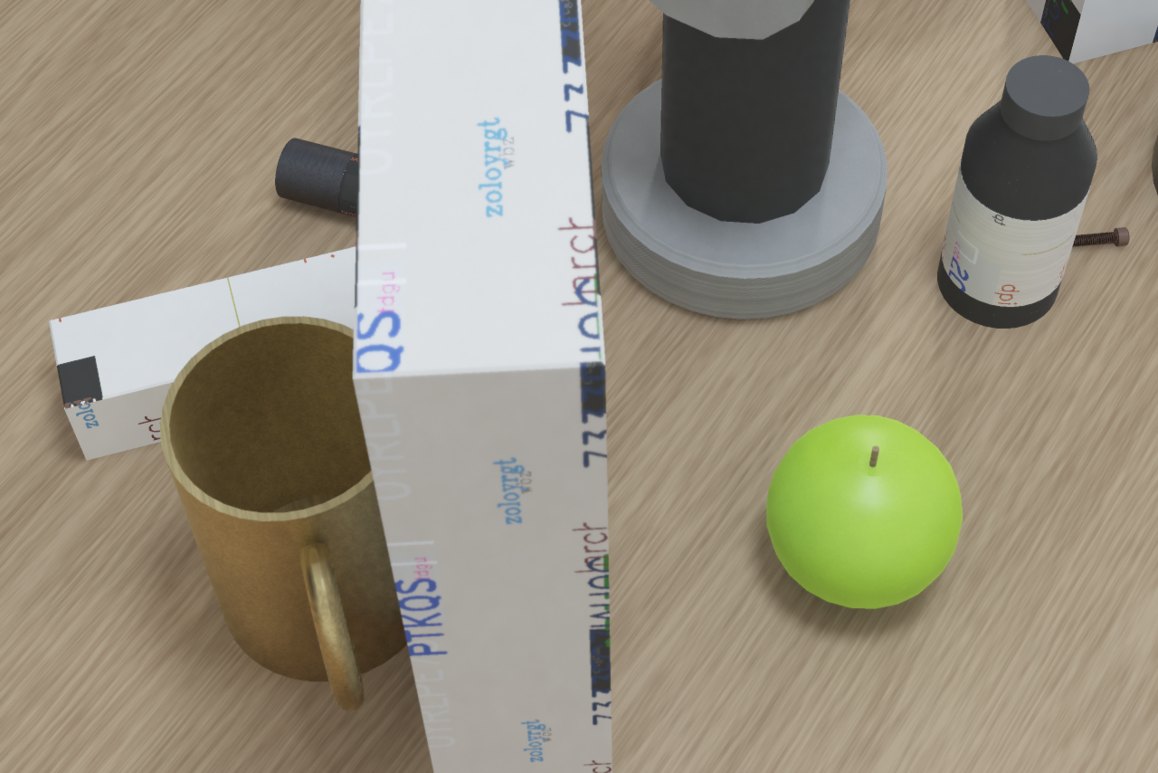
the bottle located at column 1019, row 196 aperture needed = 4.9 centimetres
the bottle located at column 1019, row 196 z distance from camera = 72.5 centimetres
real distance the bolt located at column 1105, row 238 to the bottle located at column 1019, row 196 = 10.1 centimetres
